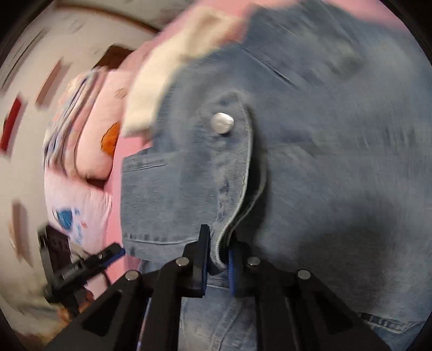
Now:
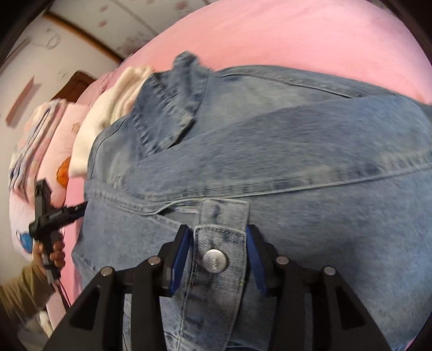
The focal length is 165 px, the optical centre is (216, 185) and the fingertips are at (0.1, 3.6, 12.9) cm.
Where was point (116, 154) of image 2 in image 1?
[213, 89]
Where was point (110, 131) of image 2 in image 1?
[200, 63]
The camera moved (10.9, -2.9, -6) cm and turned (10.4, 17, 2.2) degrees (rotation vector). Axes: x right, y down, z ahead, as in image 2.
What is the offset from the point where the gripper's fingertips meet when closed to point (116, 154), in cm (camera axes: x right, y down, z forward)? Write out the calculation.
Same point in image 1: (213, 89)
Lens distortion: too large to triangulate
Depth ~ 23.4 cm
Right of the camera ~ -16.5 cm
Down from the camera ~ -5.2 cm
From the fingertips = (right, down, depth) - fingertips = (-16.5, -5.2, 23.4) - (0.1, 3.6, 12.9) = (-16.6, -8.8, 10.5) cm
Is that point where the fingertips would close? no
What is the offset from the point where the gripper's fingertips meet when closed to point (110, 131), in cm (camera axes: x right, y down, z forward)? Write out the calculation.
Same point in image 1: (200, 63)
Lens distortion: too large to triangulate
Depth ~ 23.8 cm
Right of the camera ~ -18.7 cm
Down from the camera ~ -9.7 cm
From the fingertips = (right, down, depth) - fingertips = (-18.7, -9.7, 23.8) - (0.1, 3.6, 12.9) = (-18.8, -13.3, 10.9) cm
Is that point where the fingertips would close? no
